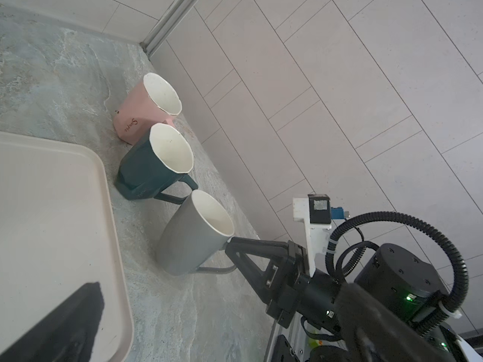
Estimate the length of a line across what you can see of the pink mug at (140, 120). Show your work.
Actual size ≈ 12.6 cm
Opposite edges: (123, 140), (171, 86)
Size in pixels = √((171 - 123)² + (140 - 86)²) = 72 px
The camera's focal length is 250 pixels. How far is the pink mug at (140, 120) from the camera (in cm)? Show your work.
Distance = focal length × actual size / size in pixels = 250 × 12.6 / 72 = 43.8 cm
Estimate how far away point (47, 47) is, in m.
0.447
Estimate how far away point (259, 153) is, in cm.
70.1
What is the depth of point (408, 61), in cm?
53.3
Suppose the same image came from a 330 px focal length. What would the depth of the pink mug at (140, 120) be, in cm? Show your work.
Distance = focal length × actual size / size in pixels = 330 × 12.6 / 72 = 57.8 cm
